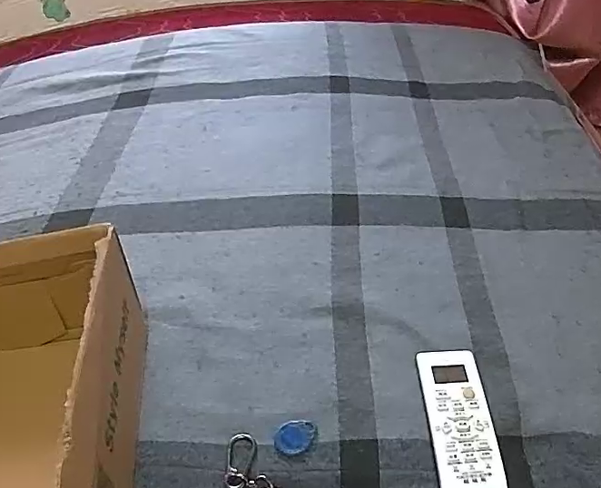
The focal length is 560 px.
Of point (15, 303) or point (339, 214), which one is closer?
point (15, 303)

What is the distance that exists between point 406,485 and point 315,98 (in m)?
0.576

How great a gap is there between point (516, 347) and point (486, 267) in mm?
102

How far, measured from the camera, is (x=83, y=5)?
1.293m

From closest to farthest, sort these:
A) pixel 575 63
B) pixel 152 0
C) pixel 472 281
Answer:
pixel 472 281, pixel 575 63, pixel 152 0

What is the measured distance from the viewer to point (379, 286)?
0.507m

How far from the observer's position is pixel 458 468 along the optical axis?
1.150ft

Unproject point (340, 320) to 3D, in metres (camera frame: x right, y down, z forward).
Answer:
(0.035, 0.065, 0.474)

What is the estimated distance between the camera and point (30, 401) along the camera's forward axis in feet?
1.384

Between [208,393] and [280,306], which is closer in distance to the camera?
[208,393]

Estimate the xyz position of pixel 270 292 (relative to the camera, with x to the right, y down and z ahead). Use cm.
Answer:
(-2.7, 4.4, 50.3)

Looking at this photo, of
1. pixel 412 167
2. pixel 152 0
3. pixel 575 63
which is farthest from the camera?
pixel 152 0

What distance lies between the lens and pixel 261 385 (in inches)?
16.76

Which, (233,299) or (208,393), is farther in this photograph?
(233,299)

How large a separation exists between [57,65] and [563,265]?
2.975ft

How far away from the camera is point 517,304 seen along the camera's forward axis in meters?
0.484

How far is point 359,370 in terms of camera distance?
0.433 meters

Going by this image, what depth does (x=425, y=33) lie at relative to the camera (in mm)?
963

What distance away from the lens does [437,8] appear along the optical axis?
1270 millimetres

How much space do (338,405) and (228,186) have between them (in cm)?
31.6

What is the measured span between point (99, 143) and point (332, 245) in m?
0.389

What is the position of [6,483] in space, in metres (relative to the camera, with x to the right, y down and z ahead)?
(-0.230, 0.175, 0.361)

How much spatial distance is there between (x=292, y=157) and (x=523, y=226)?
0.919ft
